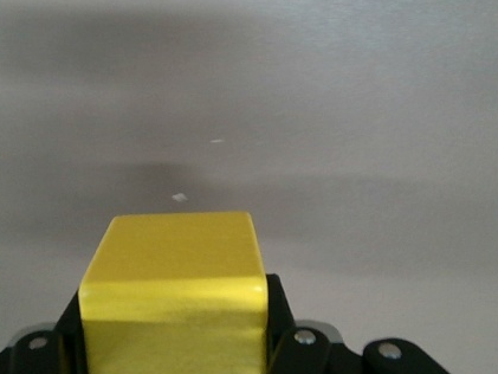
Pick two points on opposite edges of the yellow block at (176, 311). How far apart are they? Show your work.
Physical size ≈ 5.0 cm
Endpoints: (81, 311), (266, 311)
Size in pixels = 266 - 81 = 185 px
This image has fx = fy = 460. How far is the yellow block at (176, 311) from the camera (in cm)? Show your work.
Distance = focal length · physical size / size in pixels = 460 · 5.0 / 185 = 12.4 cm
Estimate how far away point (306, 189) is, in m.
0.24
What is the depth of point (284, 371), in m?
0.10
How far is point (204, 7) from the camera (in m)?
0.22
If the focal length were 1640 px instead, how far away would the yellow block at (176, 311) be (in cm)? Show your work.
Distance = focal length · physical size / size in pixels = 1640 · 5.0 / 185 = 44.3 cm
